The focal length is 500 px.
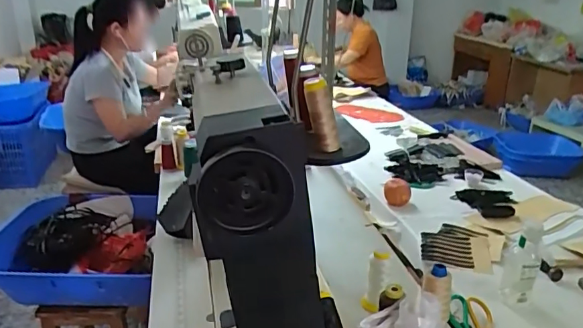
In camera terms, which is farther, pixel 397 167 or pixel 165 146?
pixel 397 167

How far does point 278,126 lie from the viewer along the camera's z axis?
0.627m

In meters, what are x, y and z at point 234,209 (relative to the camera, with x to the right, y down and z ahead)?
(-0.070, 0.056, 0.631)

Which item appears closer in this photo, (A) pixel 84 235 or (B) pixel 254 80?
(B) pixel 254 80

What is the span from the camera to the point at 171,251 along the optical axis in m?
1.202

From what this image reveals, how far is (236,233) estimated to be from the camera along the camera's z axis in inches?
24.76

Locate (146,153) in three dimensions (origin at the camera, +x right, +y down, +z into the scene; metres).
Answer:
(-0.542, -0.037, 1.945)

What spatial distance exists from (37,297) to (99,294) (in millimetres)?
178

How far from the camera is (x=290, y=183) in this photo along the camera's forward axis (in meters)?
0.619

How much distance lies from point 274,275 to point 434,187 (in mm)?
1268

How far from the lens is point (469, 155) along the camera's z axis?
213.0cm

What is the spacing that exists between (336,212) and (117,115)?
1.057 m

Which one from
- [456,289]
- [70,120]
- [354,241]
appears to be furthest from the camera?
[70,120]

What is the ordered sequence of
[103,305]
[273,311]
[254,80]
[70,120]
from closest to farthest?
[273,311] → [254,80] → [103,305] → [70,120]

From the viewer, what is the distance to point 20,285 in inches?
56.11

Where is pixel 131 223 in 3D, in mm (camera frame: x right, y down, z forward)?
(-541, 205, 1745)

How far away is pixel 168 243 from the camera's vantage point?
121.3 centimetres

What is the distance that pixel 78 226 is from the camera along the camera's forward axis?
1687 mm

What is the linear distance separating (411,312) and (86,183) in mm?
1983

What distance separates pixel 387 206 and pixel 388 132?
0.998m

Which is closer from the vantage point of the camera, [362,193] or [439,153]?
[362,193]

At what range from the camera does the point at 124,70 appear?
2156 millimetres

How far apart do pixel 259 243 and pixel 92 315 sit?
107.8cm
